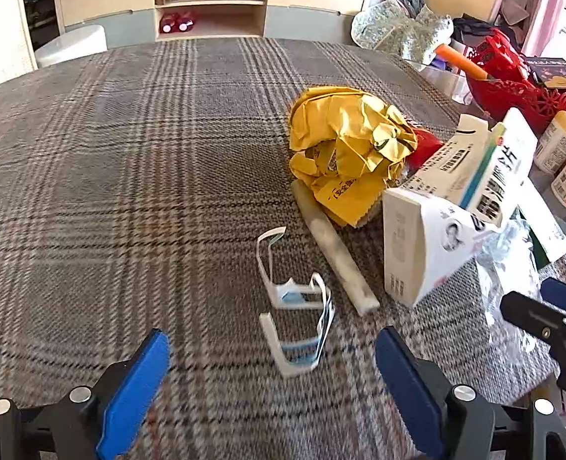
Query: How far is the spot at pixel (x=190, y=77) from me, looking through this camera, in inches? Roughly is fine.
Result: 12 in.
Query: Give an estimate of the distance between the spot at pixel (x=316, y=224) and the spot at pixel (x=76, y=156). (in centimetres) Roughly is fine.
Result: 21 cm.
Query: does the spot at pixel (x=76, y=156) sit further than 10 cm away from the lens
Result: Yes.
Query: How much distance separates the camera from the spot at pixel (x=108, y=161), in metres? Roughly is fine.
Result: 0.22 m.
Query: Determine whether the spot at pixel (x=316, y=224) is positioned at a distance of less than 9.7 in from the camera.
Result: Yes.
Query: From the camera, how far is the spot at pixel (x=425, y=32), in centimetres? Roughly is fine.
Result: 115 cm.
